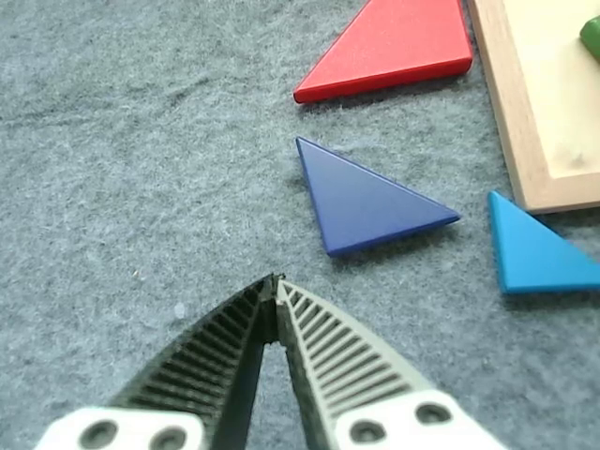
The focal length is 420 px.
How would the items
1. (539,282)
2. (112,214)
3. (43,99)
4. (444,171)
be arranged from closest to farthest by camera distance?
1. (539,282)
2. (444,171)
3. (112,214)
4. (43,99)

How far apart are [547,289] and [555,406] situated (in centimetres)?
3.5

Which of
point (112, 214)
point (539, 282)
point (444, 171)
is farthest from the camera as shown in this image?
point (112, 214)

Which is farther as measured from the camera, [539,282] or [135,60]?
[135,60]

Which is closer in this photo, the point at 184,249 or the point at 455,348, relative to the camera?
the point at 455,348

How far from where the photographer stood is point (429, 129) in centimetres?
15.9

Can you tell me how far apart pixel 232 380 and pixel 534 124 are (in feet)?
0.420

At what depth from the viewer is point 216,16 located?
19.4 cm

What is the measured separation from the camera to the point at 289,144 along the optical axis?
170 mm

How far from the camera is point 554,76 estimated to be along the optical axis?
0.152m

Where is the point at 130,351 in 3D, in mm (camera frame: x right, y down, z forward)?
(-64, 47, 161)

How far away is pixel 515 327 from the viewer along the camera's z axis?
0.136m

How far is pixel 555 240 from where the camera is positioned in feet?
0.434

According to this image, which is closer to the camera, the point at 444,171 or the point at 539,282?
the point at 539,282

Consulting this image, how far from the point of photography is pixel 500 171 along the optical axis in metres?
0.150

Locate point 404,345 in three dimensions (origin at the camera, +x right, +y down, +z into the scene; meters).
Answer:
(0.035, 0.040, 0.142)

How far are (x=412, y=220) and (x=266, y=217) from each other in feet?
0.180

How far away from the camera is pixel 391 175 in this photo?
158 mm

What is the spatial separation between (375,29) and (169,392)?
0.148 meters

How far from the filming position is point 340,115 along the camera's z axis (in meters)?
0.168

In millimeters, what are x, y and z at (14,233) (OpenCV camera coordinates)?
(-126, 3, 188)

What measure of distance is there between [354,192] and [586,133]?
81 mm

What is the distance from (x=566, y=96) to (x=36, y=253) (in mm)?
218
